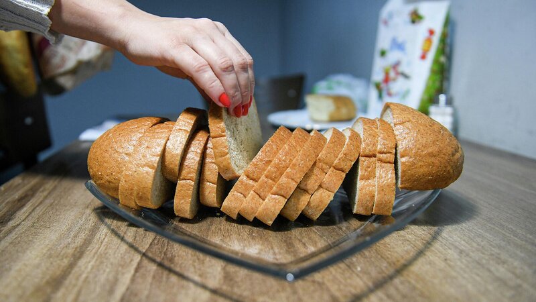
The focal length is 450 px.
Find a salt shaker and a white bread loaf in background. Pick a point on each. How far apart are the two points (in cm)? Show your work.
Salt shaker: at (443, 112), depth ≈ 75.6 cm
White bread loaf in background: at (330, 107), depth ≈ 83.0 cm
Offset across the image ≈ 18.2 cm
Depth offset = 83.0 − 75.6 = 7.4 cm
Straight-line distance = √(offset across the image² + depth offset²) = √(18.2² + 7.4²) = 19.6 cm
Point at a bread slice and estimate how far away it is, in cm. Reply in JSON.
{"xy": [364, 169], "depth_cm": 42.3}
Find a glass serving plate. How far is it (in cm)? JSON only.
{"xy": [281, 237], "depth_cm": 40.0}
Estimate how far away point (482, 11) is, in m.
0.713
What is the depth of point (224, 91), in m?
0.429
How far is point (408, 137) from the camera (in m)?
0.418
